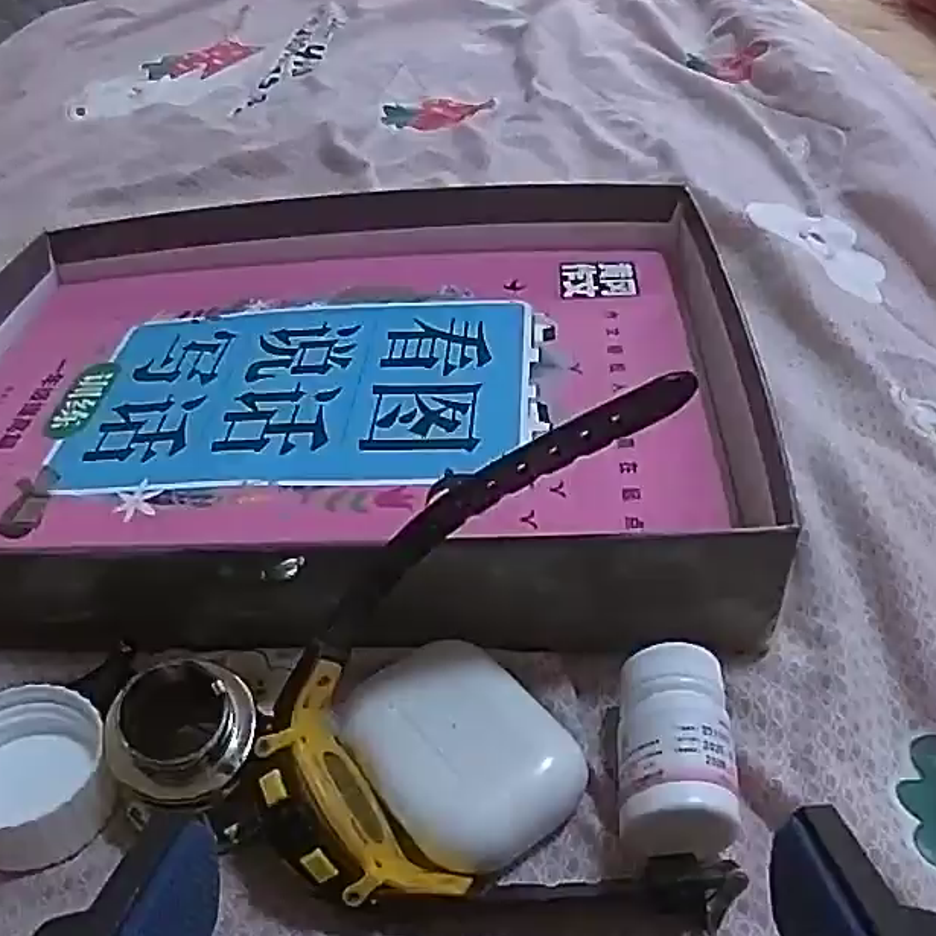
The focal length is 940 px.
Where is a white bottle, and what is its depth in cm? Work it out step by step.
Location: (674, 717)
Edge pixels: (620, 752), (734, 750)
Size in the image = sqrt((734 - 620)^2 + (752 - 750)^2) = 114 px
True size ≈ 2.6 cm
Distance = focal length * true size / size in the image = 940 * 2.6 / 114 = 21.4 cm
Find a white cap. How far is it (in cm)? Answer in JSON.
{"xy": [15, 772], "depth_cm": 21.5}
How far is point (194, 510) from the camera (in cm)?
27.9
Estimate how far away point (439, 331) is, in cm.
34.9
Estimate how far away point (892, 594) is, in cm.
24.3
